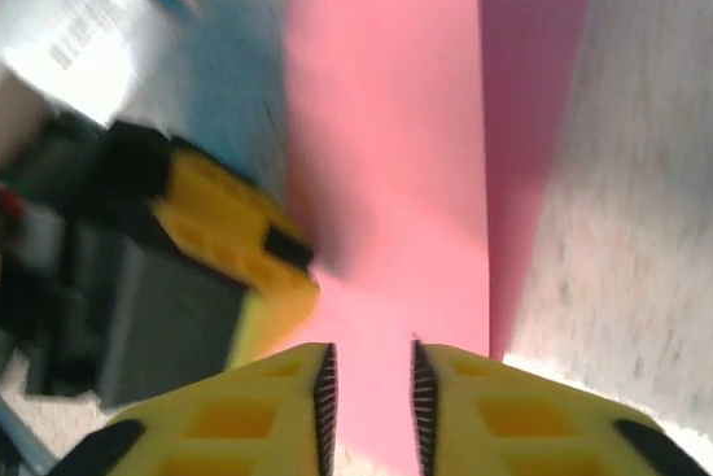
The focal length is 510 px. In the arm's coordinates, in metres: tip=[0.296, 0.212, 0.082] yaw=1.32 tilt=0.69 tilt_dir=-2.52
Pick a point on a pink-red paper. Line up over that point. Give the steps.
Pink-red paper: at (384, 82)
Going straight down, the gripper lands at: (503, 282)
Offset right in the image ≈ -0.041 m
Offset up in the image ≈ 0.065 m
Image right, in the arm's axes = (cos(yaw), sin(yaw)) = (cos(1.32), sin(1.32)) = (0.248, 0.969)
Image up, in the arm's axes = (-sin(yaw), cos(yaw)) = (-0.969, 0.248)
Move = offset right × image right + offset up × image up = -0.041 × (0.248, 0.969) + 0.065 × (-0.969, 0.248) = (-0.073, -0.024) m
Goal = tip + move = (0.296, 0.212) + (-0.073, -0.024) = (0.223, 0.188) m
Distance to move = √((-0.073)² + (-0.024)²) = 0.077 m
Lined up already (within 0.02 m)? 0.077 ≥ 0.02, so no
